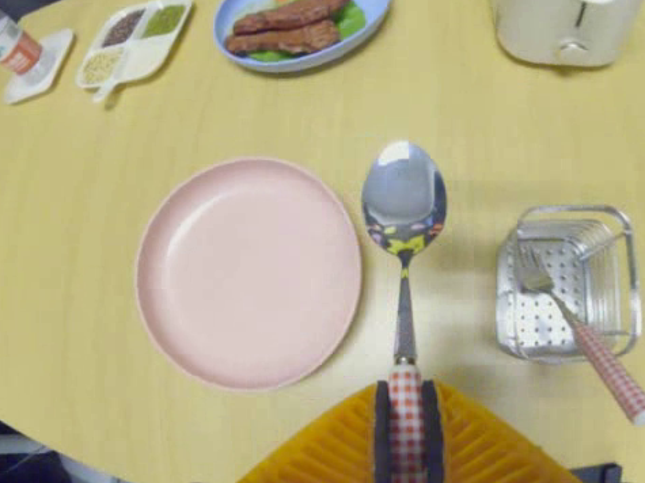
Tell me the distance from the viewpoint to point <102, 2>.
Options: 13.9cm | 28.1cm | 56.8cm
56.8cm

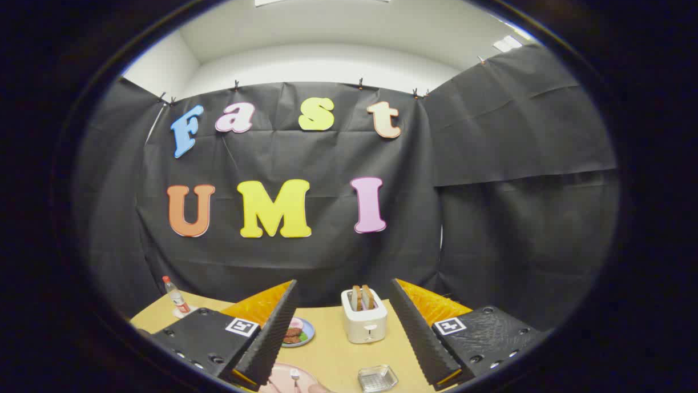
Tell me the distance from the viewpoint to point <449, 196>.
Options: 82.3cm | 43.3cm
82.3cm

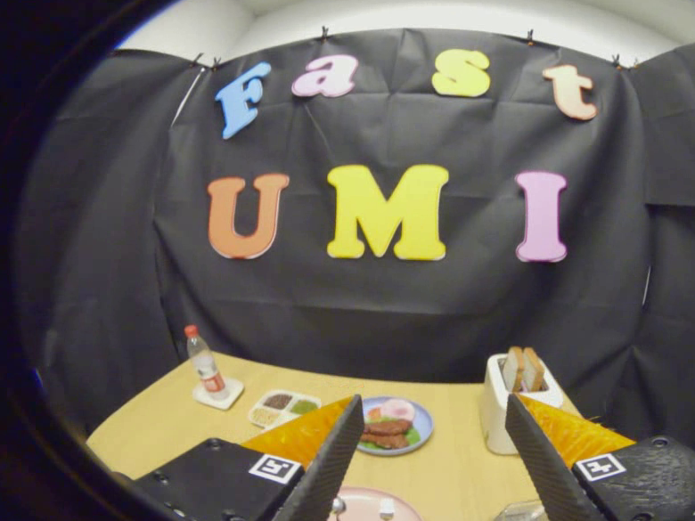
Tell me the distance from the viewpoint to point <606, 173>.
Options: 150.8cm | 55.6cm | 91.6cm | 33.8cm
55.6cm

